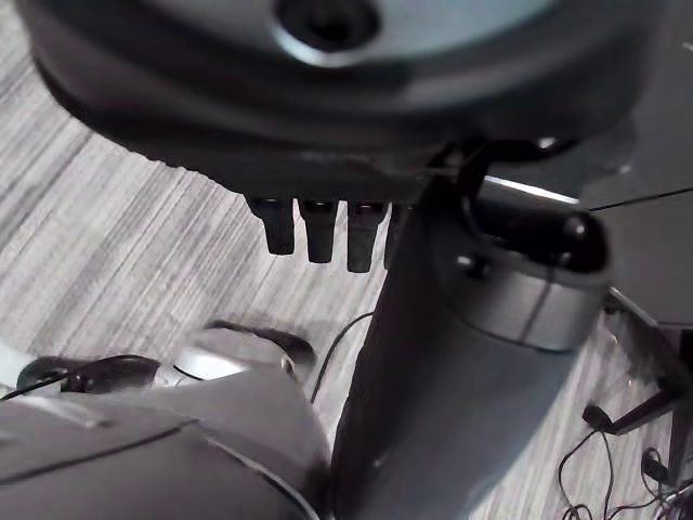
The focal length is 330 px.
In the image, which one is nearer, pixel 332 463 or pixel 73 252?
pixel 332 463

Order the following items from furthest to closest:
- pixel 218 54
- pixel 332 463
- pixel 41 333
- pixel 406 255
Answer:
pixel 41 333
pixel 332 463
pixel 406 255
pixel 218 54

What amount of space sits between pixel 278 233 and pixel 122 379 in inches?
20.83

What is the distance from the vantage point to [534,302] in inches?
2.00

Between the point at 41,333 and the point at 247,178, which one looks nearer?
the point at 247,178

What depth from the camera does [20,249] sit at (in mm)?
529

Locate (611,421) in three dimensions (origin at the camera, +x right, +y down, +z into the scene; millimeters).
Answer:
(604, 342, 749)

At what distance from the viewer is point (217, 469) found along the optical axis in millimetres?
108

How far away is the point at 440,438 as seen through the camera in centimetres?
6.6

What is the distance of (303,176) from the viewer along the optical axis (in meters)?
0.069

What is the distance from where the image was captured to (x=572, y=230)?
0.055 metres

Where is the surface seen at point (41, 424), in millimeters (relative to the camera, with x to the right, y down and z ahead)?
(-109, 53, 112)

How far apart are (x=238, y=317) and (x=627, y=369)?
3.107ft

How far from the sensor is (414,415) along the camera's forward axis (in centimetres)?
6.7

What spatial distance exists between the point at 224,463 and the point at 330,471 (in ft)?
0.121

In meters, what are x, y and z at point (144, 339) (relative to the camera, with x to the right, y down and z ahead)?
(-0.348, 0.111, 0.546)

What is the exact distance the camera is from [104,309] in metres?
0.541

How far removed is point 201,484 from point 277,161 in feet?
0.330

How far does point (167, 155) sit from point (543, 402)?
87 millimetres

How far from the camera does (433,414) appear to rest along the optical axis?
0.065 m

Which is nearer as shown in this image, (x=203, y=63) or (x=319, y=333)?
(x=203, y=63)

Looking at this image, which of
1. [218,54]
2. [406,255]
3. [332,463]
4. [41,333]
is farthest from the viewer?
[41,333]

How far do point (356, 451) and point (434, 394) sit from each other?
0.034m
